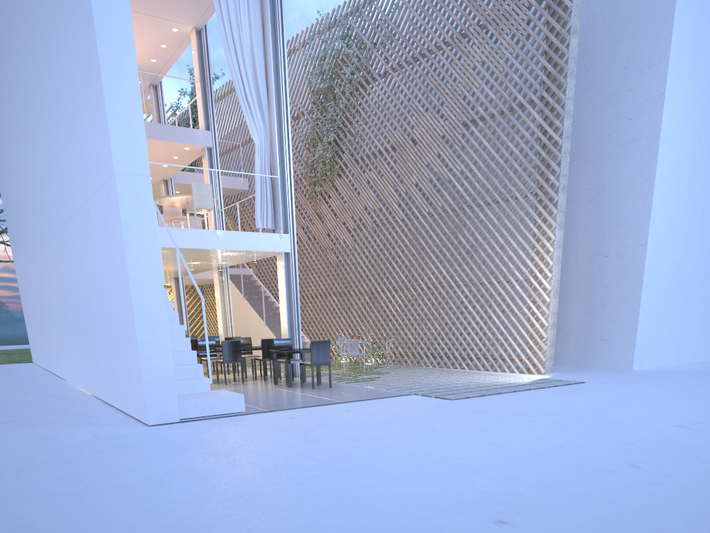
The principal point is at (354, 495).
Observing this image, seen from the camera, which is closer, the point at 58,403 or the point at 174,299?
the point at 58,403

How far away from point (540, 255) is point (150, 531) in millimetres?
5108

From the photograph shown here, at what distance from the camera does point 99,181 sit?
11.2 ft

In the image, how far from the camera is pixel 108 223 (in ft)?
11.2

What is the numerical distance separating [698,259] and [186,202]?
17.7 ft

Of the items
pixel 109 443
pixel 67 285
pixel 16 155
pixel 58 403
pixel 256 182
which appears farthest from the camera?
pixel 16 155

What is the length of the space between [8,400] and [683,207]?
6723mm

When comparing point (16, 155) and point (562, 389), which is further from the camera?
point (16, 155)

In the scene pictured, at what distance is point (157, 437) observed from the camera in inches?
125

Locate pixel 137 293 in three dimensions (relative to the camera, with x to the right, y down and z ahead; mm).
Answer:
(-1253, -1169, 3289)

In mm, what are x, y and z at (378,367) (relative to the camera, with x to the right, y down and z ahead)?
(280, -1549, 6877)

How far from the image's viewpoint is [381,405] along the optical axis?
408 centimetres

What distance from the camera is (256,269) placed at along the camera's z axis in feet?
30.6

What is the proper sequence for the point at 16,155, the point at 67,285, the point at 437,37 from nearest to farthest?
the point at 67,285 → the point at 437,37 → the point at 16,155

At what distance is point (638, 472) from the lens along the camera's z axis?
7.37 ft

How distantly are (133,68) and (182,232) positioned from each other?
211 cm

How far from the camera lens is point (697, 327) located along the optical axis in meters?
6.46

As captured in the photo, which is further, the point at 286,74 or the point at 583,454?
the point at 286,74

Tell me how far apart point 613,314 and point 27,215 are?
6662 millimetres

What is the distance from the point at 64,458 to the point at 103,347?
1.81 meters

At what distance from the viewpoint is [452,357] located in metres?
6.56

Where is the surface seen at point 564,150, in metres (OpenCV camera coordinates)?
(1.91, -3.15, 5.21)

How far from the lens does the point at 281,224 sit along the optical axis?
5543 mm
